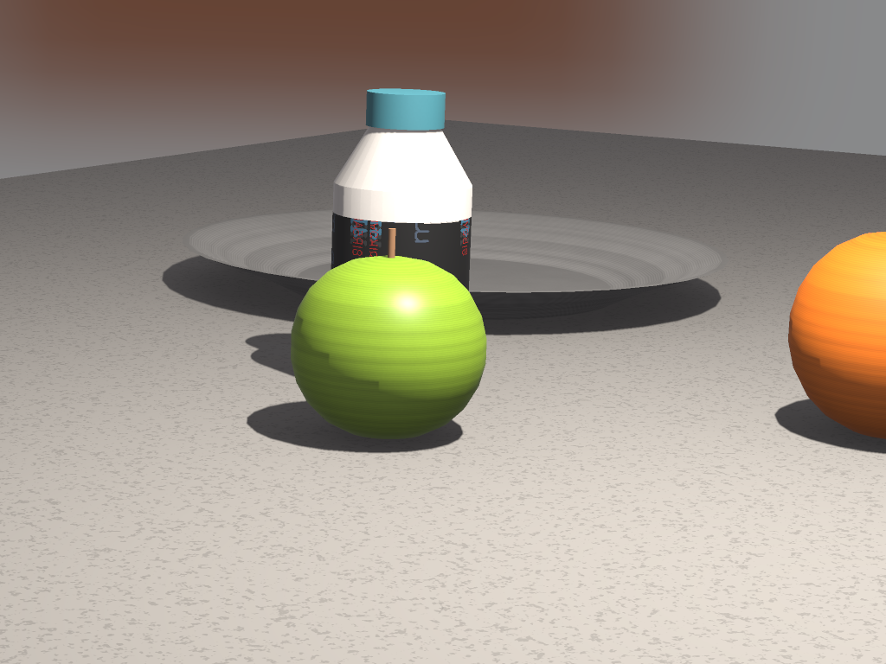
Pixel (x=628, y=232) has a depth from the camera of 110 centimeters.
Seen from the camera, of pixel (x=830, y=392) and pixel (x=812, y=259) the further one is pixel (x=812, y=259).
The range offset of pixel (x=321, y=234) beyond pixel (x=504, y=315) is 16 centimeters.
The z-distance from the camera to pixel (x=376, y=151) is 77 centimeters.
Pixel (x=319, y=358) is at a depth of 69 centimeters.
